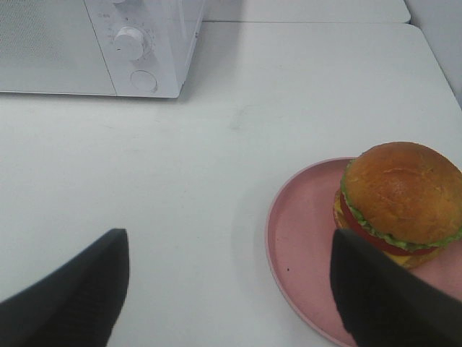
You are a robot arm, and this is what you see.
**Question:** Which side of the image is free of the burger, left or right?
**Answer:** left

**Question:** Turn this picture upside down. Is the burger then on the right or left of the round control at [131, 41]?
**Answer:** left

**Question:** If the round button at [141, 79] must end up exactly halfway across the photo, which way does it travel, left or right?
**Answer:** right

